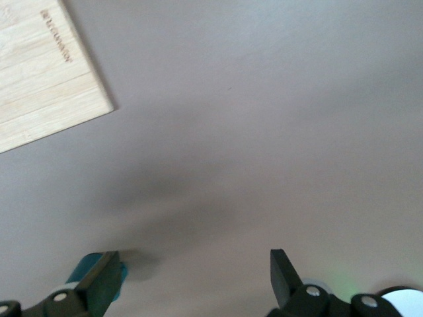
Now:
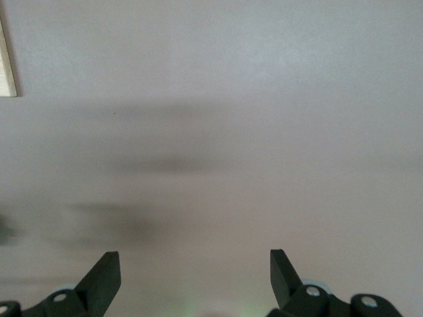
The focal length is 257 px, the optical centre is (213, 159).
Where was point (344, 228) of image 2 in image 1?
out of view
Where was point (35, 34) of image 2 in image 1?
[115, 27]
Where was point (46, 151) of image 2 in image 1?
[161, 163]
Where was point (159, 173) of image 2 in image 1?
[298, 142]
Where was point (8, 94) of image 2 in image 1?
[107, 109]
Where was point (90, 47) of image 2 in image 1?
[184, 17]
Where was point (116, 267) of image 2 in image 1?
on the gripper
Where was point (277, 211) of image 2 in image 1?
out of view
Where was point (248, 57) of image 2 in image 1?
out of view
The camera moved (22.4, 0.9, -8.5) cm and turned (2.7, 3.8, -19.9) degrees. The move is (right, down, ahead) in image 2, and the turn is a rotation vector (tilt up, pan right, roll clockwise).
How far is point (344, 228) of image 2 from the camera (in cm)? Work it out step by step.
In image 1: out of view, so can't triangulate
Estimated depth ≈ 55.1 cm
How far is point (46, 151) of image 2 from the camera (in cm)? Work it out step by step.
In image 1: (161, 163)
Lens distortion: small
With the camera's turn undone = (161, 163) rotated by (-2.7, -3.8, 19.9) degrees = (143, 154)
Disparity in x = 143 - 46 = 97 px
Pixels from centre = 143 - 213 = -70 px
Depth = (focal length × move right - pixels from centre × move ahead) / disparity = (257 × 22.4 - (-70) × (-8.5)) / 97 = (5756.8 - 595) / 97 = 5161.8 / 97 = 53.2 cm
